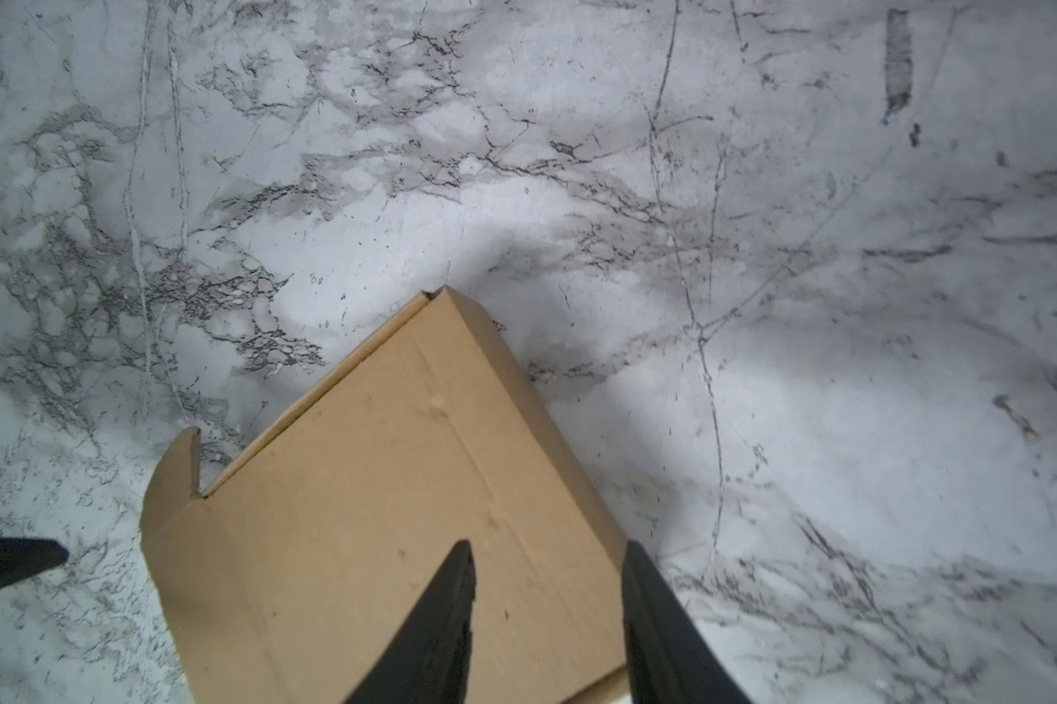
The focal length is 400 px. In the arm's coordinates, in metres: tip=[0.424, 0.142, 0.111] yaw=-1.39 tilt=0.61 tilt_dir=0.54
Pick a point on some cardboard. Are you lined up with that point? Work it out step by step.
Cardboard: pixel (419, 453)
Spot straight below the gripper: (605, 479)
Error right in the picture ≈ -0.070 m
Error up in the picture ≈ 0.015 m
Picture right, in the arm's axes = (cos(yaw), sin(yaw)) = (cos(-1.39), sin(-1.39)) = (0.180, -0.984)
Picture up, in the arm's axes = (-sin(yaw), cos(yaw)) = (0.984, 0.180)
Move = error right * picture right + error up * picture up = -0.070 * (0.180, -0.984) + 0.015 * (0.984, 0.180) = (0.002, 0.072) m
Target = tip + move = (0.424, 0.142) + (0.002, 0.072) = (0.426, 0.214) m
Length of the move = sqrt(0.002^2 + 0.072^2) = 0.072 m
Lined up (within 0.02 m)? 0.072 >= 0.02, so no
